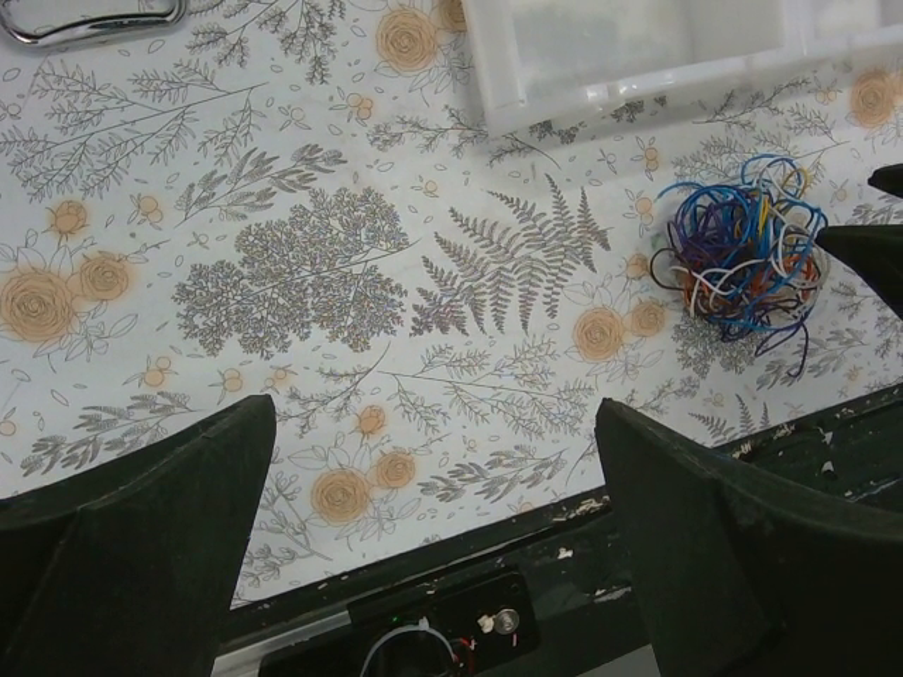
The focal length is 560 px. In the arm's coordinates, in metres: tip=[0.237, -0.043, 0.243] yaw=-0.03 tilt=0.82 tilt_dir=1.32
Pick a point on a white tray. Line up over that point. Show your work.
White tray: at (553, 57)
Spot straight below the gripper: (364, 343)
Error right in the picture ≈ 0.127 m
Error up in the picture ≈ 0.193 m
Picture right, in the arm's axes = (cos(yaw), sin(yaw)) = (cos(-0.03), sin(-0.03)) = (1.000, -0.030)
Picture up, in the arm's axes = (-sin(yaw), cos(yaw)) = (0.030, 1.000)
Move = error right × picture right + error up × picture up = 0.127 × (1.000, -0.030) + 0.193 × (0.030, 1.000) = (0.133, 0.189) m
Goal = tip + move = (0.237, -0.043) + (0.133, 0.189) = (0.370, 0.146) m
Distance to move = √(0.133² + 0.189²) = 0.231 m
Lined up before the move (within 0.02 m)? 0.231 ≥ 0.02, so no
